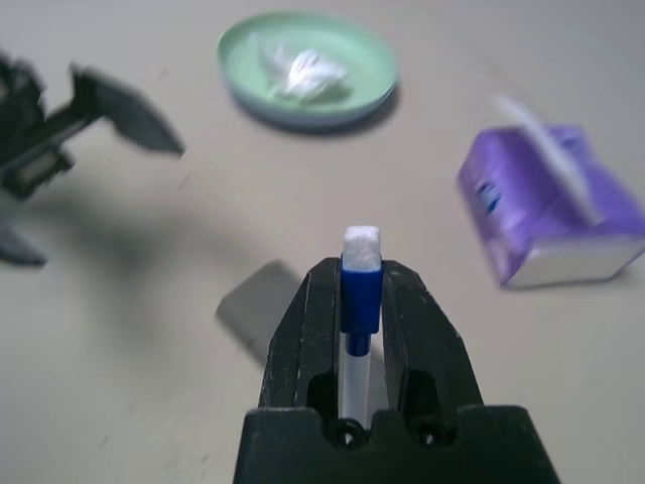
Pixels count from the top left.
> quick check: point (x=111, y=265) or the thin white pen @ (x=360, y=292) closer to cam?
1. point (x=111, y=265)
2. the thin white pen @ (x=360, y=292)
2
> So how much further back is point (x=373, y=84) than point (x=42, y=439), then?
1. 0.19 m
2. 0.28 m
1
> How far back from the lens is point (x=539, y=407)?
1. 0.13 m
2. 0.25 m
2
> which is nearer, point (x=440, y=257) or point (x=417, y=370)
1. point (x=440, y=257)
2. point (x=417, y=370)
2
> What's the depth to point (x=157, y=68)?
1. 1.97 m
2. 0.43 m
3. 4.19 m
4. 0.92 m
2
